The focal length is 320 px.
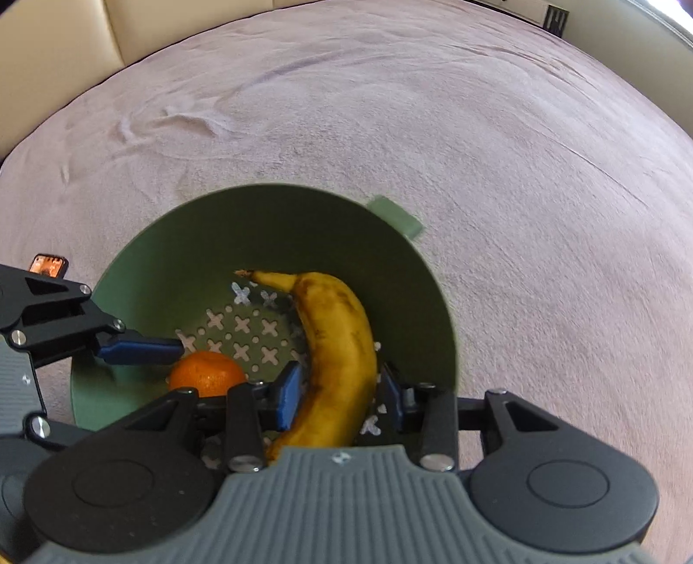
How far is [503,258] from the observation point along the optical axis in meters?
0.25

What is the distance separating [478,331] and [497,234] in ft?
0.32

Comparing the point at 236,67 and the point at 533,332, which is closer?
the point at 533,332

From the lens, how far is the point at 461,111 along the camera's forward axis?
374 millimetres

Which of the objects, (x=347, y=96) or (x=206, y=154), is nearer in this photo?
(x=206, y=154)

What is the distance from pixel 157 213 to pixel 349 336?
224 mm

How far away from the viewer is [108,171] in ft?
1.03

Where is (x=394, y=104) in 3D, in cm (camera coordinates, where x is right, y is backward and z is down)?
(6.1, -37.3, -22.7)

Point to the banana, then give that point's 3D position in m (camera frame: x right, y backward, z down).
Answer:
(338, 330), at (-0.004, -0.185, 0.028)

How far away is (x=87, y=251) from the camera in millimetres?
253

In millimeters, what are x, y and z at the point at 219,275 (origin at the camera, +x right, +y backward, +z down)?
(-87, -213, -5)

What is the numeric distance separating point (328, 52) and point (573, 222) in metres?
0.48

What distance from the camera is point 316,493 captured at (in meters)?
0.05

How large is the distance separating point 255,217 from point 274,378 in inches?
4.05

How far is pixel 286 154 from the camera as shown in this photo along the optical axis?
1.024 feet

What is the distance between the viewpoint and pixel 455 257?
251mm

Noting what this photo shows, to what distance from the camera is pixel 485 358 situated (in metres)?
0.21

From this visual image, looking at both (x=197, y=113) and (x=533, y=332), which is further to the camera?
(x=197, y=113)
